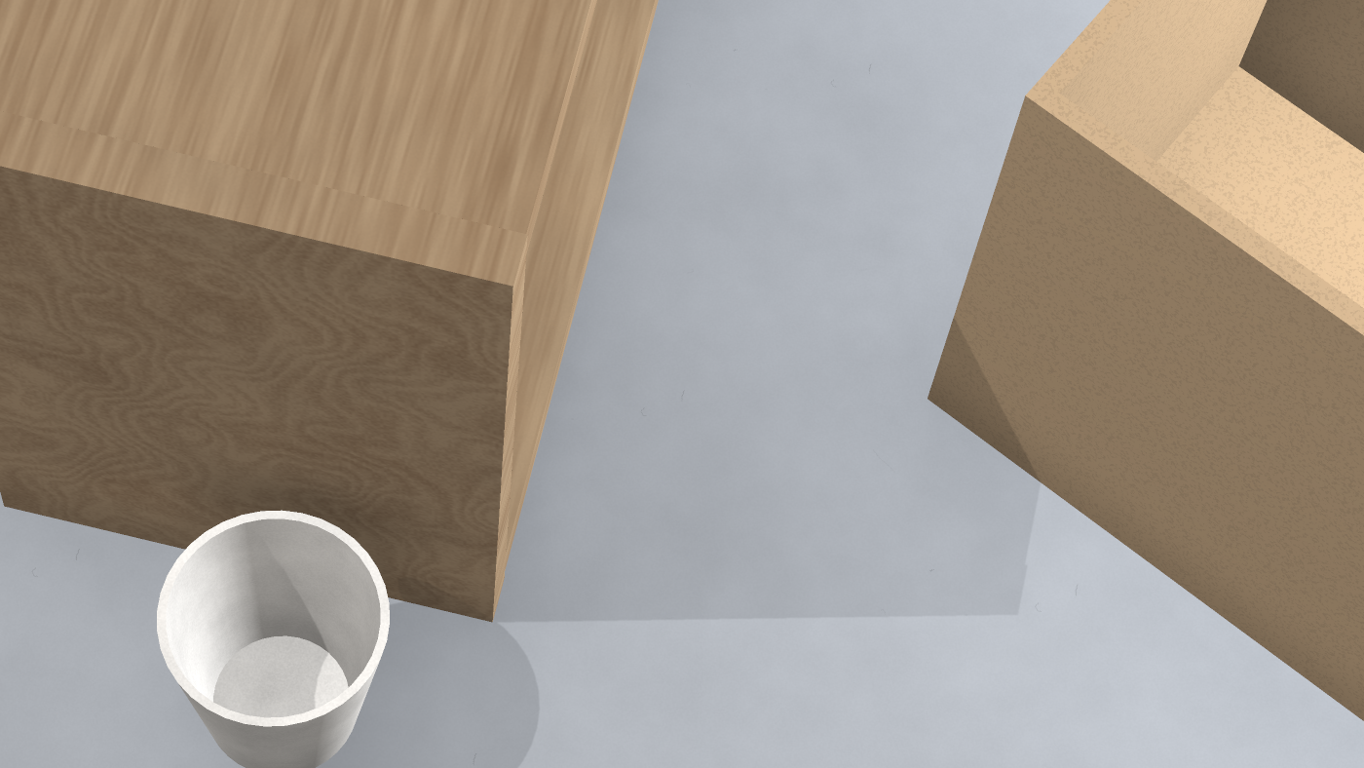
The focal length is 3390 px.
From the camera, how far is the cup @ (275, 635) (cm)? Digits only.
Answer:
118.5
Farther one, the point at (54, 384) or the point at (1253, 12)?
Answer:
point at (1253, 12)
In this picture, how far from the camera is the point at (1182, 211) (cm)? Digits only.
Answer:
103.9
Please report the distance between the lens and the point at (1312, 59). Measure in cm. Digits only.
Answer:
128.1
